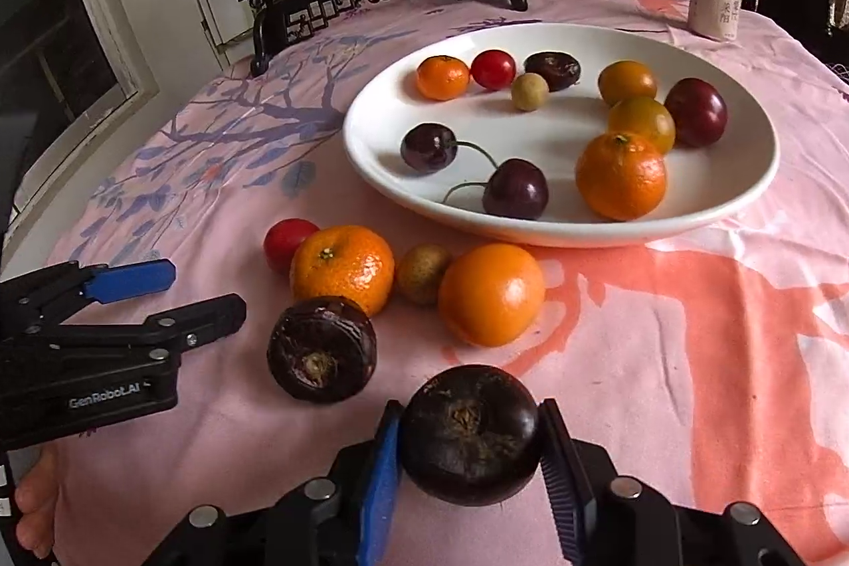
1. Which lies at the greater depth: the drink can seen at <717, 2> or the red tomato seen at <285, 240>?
I think the drink can.
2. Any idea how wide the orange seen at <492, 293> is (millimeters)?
I'd put it at 39 millimeters.
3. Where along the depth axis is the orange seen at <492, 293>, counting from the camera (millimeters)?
138 millimeters from the camera.
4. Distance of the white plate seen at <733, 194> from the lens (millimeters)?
Roughly 151 millimeters.
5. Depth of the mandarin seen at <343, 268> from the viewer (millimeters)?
About 149 millimeters.
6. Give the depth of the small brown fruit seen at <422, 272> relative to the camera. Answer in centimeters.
Close to 15.6 centimeters.
